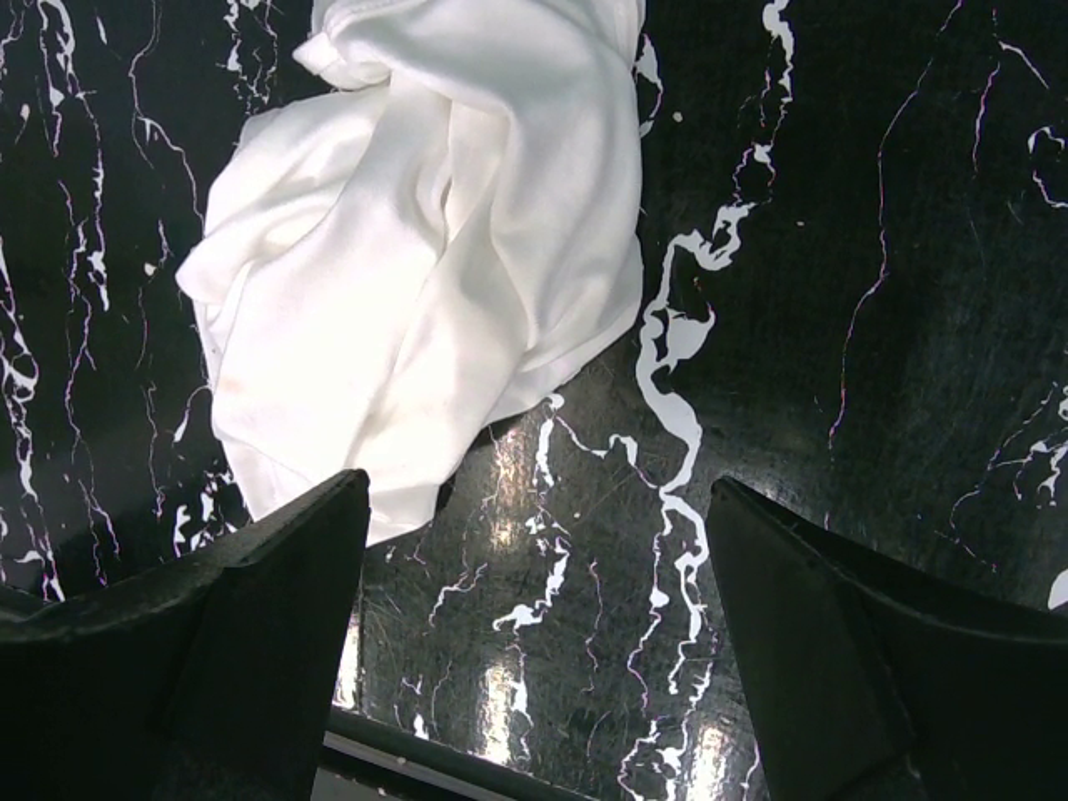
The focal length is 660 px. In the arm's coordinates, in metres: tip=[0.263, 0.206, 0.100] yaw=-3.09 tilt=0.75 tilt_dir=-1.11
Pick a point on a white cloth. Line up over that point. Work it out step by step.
White cloth: pixel (418, 257)
Going straight down, the gripper lands at: (623, 415)
Error right in the picture ≈ -0.047 m
Error up in the picture ≈ 0.054 m
Picture right, in the arm's axes = (cos(yaw), sin(yaw)) = (cos(-3.09), sin(-3.09)) = (-0.999, -0.052)
Picture up, in the arm's axes = (-sin(yaw), cos(yaw)) = (0.052, -0.999)
Move = error right * picture right + error up * picture up = -0.047 * (-0.999, -0.052) + 0.054 * (0.052, -0.999) = (0.050, -0.052) m
Goal = tip + move = (0.263, 0.206) + (0.050, -0.052) = (0.313, 0.154) m
Distance to move = sqrt(0.050^2 + (-0.052)^2) = 0.072 m
Lined up already (within 0.02 m)? 0.072 >= 0.02, so no
